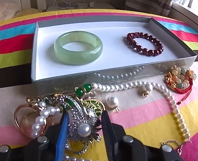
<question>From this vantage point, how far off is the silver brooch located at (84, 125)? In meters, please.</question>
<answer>0.104 m</answer>
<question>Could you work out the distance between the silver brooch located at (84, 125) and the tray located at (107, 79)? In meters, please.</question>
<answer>0.072 m</answer>
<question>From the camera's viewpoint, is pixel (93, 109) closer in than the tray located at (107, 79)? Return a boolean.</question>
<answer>true</answer>
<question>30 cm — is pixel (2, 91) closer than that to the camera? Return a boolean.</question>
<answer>true</answer>
